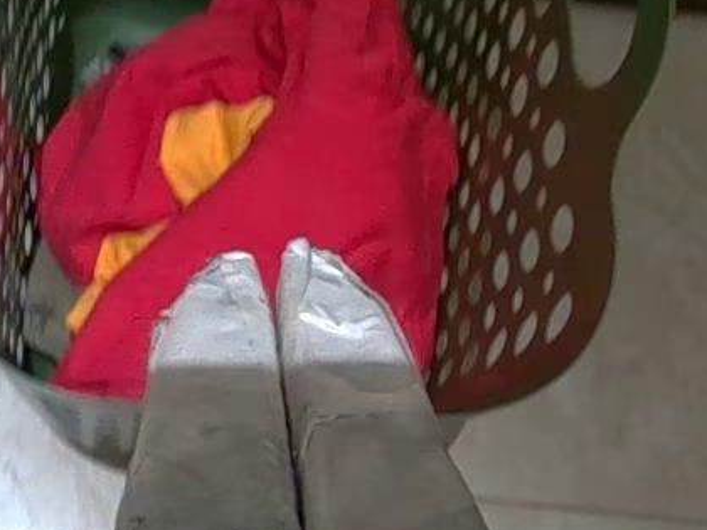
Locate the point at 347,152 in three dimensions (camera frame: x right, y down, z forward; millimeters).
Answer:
(-5, -61, 591)

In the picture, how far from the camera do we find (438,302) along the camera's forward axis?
0.63 m

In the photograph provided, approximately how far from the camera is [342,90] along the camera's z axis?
0.60 m

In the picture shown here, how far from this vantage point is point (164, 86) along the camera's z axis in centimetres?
65.1

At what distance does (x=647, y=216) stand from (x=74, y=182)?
446 millimetres

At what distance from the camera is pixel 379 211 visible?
59.2cm

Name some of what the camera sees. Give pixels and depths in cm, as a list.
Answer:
- basket (547, 155): 52.0 cm
- clothes (329, 123): 59.2 cm

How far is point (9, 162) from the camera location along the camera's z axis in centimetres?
58.2

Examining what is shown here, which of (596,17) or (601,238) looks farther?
(596,17)

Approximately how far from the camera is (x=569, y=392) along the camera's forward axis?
79.6cm

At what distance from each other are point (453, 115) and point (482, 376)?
0.18 m

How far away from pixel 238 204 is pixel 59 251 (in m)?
0.13

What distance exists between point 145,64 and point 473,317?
253 millimetres

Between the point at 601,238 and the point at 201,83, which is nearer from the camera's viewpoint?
the point at 601,238

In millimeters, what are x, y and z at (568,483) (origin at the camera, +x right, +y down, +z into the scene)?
(146, 152, 774)

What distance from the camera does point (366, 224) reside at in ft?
1.93

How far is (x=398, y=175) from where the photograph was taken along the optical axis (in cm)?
60.1
